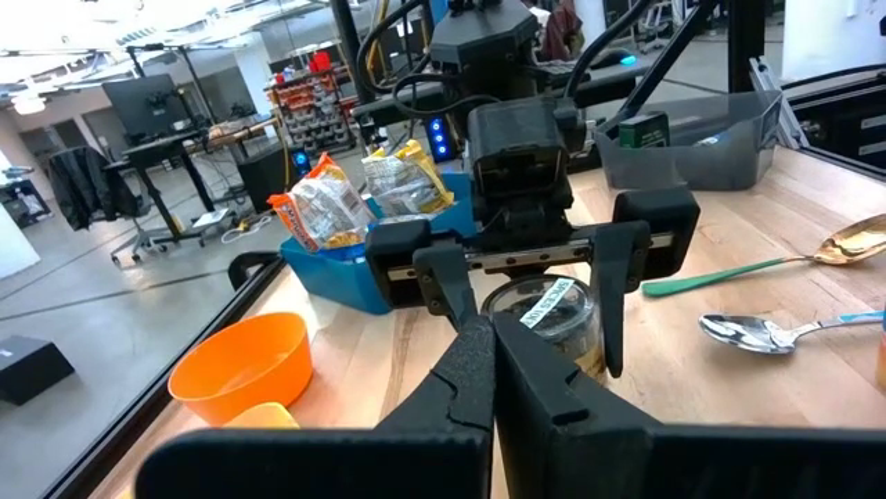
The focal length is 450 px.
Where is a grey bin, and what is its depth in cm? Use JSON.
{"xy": [724, 165], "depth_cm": 50.7}
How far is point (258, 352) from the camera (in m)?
0.436
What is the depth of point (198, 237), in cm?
421.4
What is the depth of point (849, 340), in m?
0.284
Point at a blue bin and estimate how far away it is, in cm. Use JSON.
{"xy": [337, 279], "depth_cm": 48.8}
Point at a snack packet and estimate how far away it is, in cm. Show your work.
Pixel: (324, 214)
Endpoints: (295, 237), (353, 188)
Apparent size = sqrt((353 - 295)**2 + (237 - 188)**2) = 76 px
Physical size ~ 9.7 cm
Depth = focal length * physical size / apparent size = 450 * 9.7 / 76 = 57.4 cm
